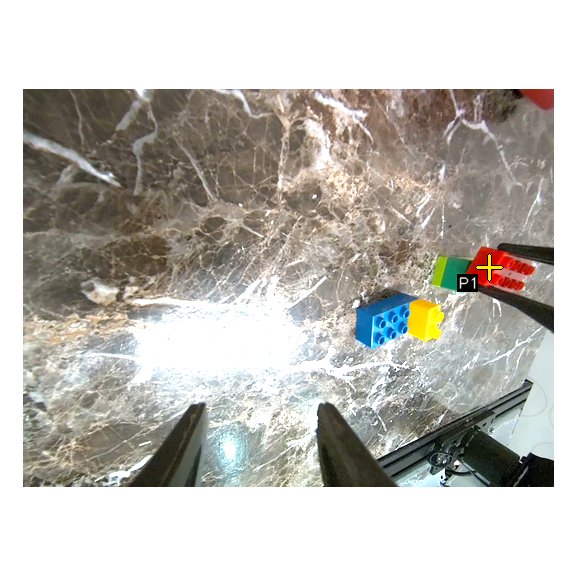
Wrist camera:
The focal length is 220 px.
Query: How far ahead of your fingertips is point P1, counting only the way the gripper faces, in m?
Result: 0.131 m
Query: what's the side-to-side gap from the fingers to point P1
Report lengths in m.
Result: right by 0.213 m
